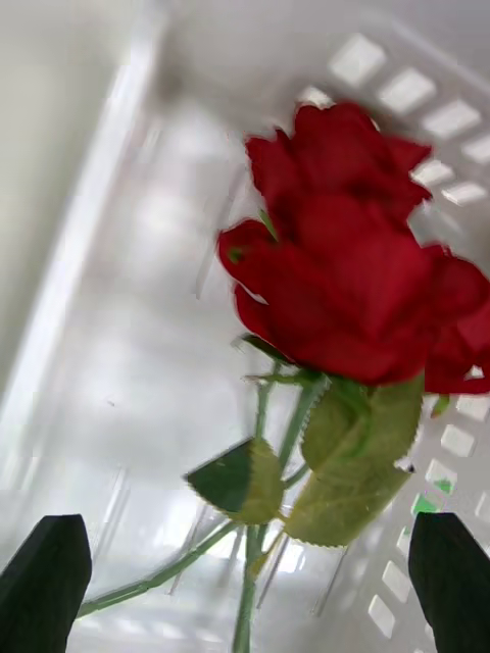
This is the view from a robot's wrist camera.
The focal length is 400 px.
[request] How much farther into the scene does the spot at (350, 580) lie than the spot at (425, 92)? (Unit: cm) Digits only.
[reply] 11.0
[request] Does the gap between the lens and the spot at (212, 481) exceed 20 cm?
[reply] No
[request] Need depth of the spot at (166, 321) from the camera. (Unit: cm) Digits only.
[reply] 21.4
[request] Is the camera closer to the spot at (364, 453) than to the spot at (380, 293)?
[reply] No
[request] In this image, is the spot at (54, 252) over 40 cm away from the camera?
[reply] No
